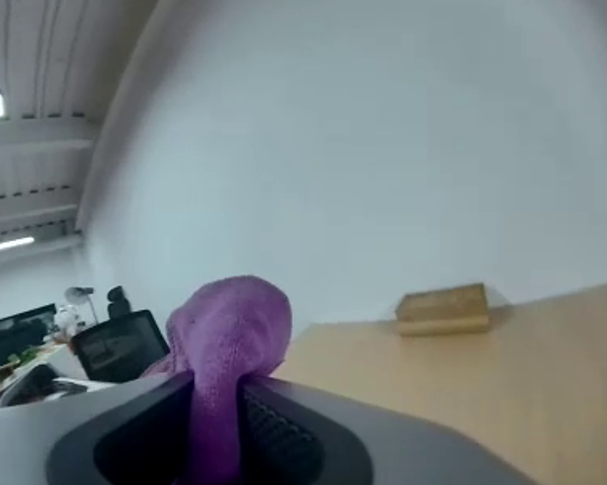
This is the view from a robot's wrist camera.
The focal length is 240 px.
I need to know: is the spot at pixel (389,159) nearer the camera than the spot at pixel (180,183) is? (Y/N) Y
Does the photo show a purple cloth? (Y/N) Y
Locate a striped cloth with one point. I can't answer that: there isn't a striped cloth in the photo.
